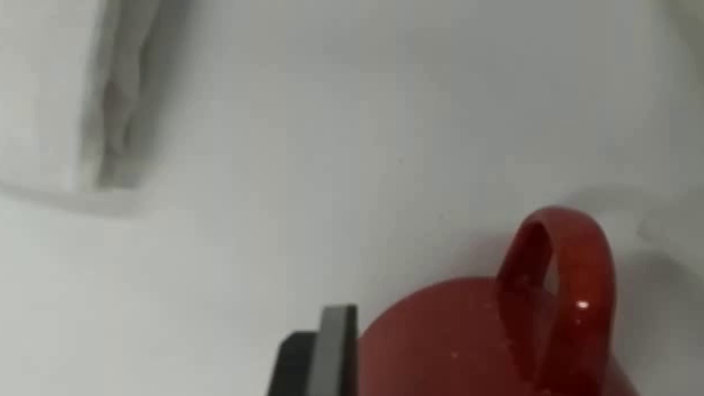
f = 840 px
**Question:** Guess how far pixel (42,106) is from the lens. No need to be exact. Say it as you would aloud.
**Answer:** one hundred ninety-seven millimetres

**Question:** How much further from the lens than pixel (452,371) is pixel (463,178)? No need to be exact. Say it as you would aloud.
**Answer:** fifty-three millimetres

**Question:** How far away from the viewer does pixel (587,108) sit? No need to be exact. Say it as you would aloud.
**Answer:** two hundred nineteen millimetres

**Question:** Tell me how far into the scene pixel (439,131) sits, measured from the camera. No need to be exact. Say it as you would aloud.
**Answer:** two hundred twenty-one millimetres

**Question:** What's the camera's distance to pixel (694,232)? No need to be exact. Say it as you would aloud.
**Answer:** two hundred thirty-one millimetres

